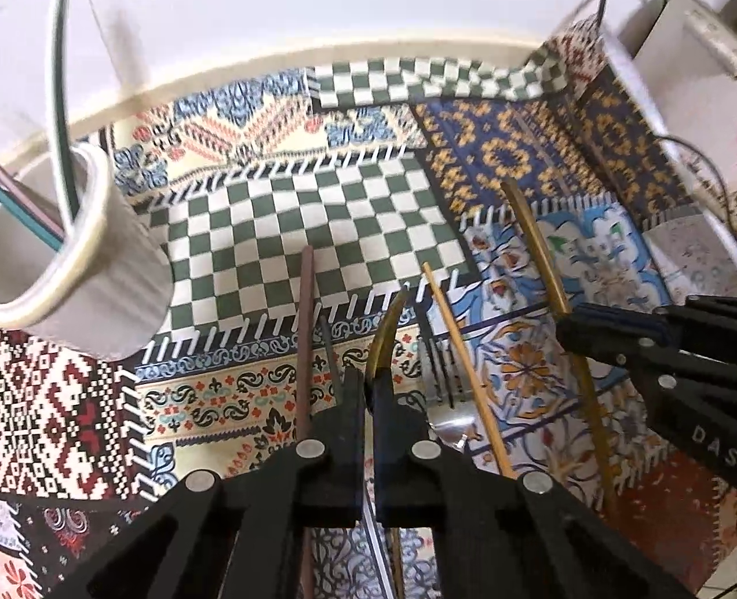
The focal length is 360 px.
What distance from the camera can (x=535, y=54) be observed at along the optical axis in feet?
0.886

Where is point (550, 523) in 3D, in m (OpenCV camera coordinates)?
(0.035, 0.044, 0.053)

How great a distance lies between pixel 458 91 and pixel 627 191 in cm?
18.0

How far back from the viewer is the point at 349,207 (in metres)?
0.217

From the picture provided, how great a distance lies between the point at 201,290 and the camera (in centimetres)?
19.1

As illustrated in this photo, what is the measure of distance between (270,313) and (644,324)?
7.27 inches

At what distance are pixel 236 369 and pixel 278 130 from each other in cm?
17.3

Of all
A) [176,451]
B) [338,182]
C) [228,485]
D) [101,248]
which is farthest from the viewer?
[338,182]

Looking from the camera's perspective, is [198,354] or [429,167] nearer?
[198,354]

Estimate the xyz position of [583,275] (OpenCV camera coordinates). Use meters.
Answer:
(0.148, -0.016, 0.214)

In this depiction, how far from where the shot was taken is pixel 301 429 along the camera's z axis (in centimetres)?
16.7

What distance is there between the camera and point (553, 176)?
0.810 ft

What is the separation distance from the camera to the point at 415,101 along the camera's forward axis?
0.261 meters

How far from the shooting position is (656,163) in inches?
7.47

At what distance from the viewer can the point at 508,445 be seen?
17.4 cm

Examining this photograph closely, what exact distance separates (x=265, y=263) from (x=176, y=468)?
0.415ft

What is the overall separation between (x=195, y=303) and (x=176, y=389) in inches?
1.97

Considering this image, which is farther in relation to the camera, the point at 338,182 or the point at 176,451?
the point at 338,182

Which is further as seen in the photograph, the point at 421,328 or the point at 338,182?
the point at 338,182

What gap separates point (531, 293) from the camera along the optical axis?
20.6 cm

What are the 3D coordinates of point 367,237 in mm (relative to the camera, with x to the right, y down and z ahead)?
(-1, -37, 209)

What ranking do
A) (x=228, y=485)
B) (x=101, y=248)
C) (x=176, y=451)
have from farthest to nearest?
(x=176, y=451), (x=101, y=248), (x=228, y=485)

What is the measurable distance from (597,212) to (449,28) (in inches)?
8.20
